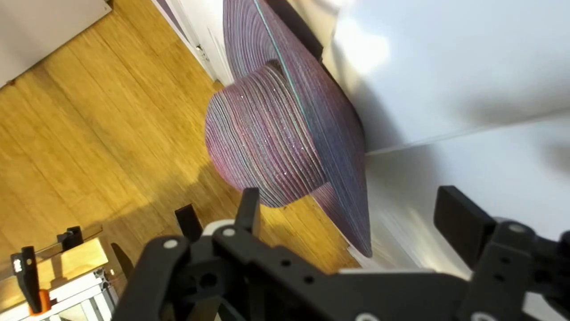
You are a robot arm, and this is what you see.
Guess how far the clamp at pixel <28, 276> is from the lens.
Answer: 50.3 centimeters
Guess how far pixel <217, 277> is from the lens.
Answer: 11.5 centimeters
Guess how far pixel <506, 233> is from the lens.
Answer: 11.2 centimeters
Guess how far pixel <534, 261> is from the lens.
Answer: 11.1 centimeters
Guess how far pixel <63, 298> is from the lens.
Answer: 53.3 centimeters
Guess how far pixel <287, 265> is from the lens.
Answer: 9.0 centimeters
